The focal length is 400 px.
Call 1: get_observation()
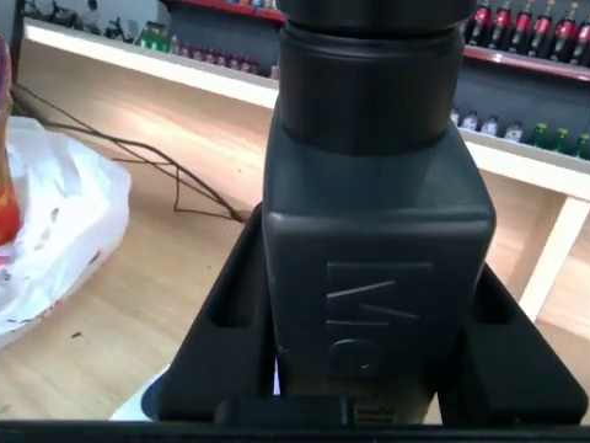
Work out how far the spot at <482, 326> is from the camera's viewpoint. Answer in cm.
7.7 cm
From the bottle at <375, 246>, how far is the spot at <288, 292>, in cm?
1.7 cm
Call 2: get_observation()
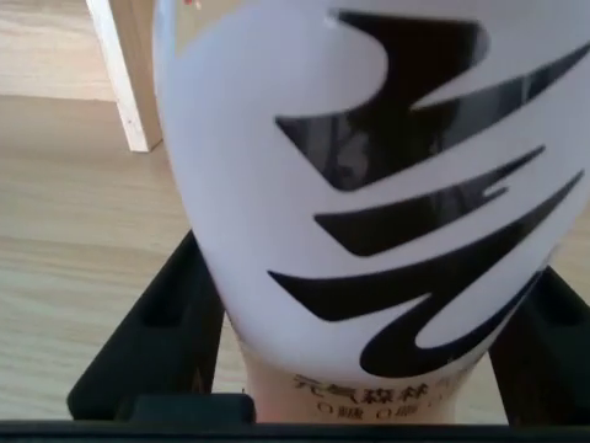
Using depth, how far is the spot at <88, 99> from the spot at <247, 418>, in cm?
49.2 cm
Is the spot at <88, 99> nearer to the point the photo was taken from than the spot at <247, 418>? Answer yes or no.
no
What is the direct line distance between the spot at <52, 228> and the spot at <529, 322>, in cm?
30.0 cm
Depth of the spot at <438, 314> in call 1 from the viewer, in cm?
6.8 cm
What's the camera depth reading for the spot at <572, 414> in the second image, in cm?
6.5 cm
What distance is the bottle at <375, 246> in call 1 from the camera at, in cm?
5.8 cm
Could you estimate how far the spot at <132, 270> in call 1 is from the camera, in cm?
40.0 cm
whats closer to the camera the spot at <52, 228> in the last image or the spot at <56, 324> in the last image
the spot at <56, 324> in the last image
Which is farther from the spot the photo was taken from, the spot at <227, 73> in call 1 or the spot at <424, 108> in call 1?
the spot at <227, 73> in call 1
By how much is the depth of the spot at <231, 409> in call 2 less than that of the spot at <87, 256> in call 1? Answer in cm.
23.7 cm
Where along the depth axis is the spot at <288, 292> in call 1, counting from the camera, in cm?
6.6 cm
